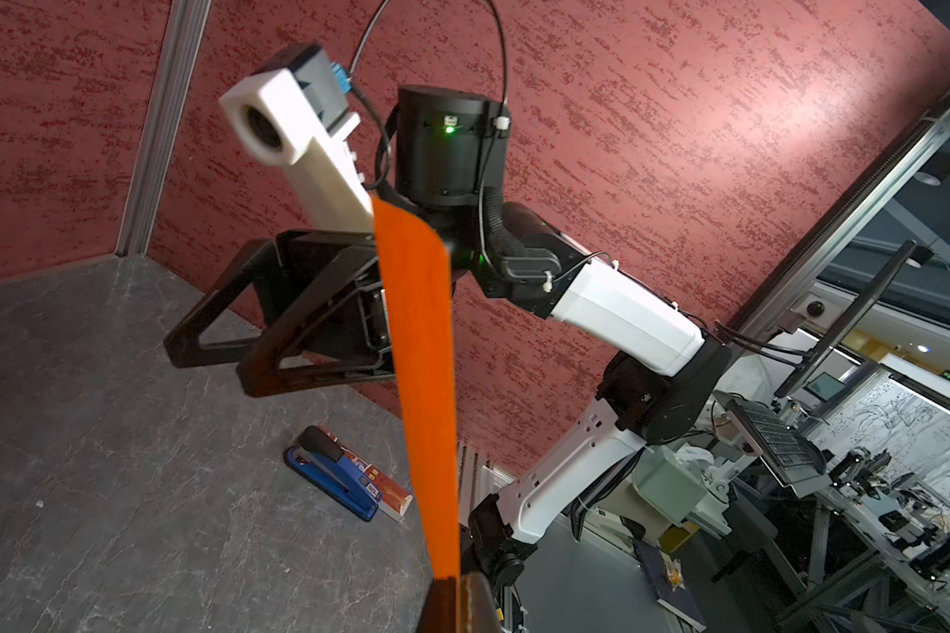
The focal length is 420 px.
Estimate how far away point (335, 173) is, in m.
0.210
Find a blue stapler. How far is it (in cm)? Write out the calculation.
Position in the image: (319, 459)
Endpoints: (297, 442), (378, 504)
Size in pixels = √((378 - 297)² + (504 - 442)²) = 102 px
Real size ≈ 14.4 cm
Depth = focal length × real size / size in pixels = 420 × 14.4 / 102 = 59.3 cm
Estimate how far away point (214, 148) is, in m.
0.733
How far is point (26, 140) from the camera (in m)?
0.543
